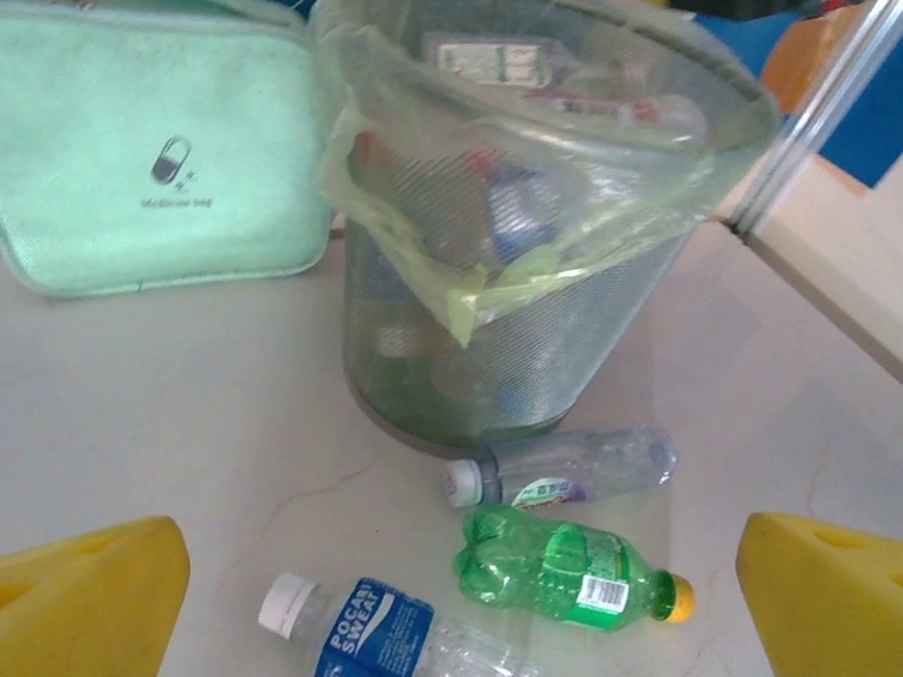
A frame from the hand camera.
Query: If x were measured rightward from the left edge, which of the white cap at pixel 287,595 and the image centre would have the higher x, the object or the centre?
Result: The centre
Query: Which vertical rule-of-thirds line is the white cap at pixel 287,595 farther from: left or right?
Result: Right
